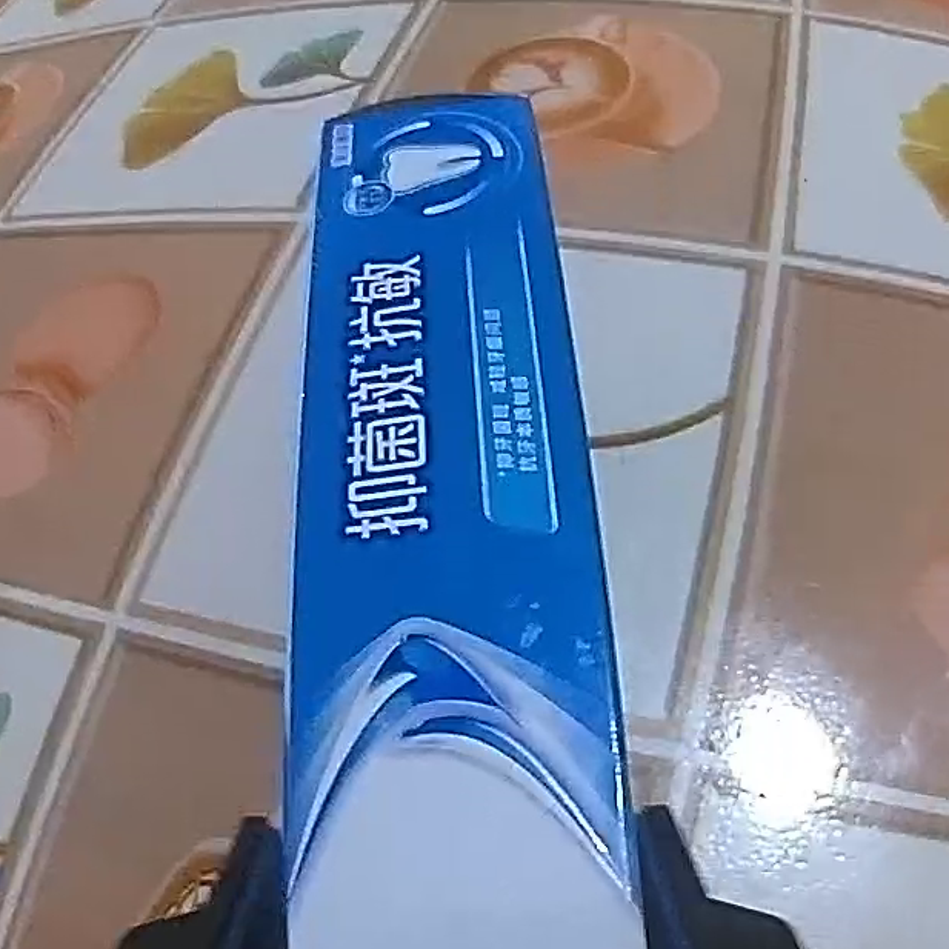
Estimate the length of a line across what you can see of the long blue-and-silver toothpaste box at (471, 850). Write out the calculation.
Physical size ≈ 3.4 cm
Edge pixels: (290, 857), (630, 845)
Size in the image = √((630 − 290)² + (857 − 845)²) = 340 px
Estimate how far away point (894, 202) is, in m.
0.166
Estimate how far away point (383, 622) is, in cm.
9.9
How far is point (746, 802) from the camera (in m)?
0.127
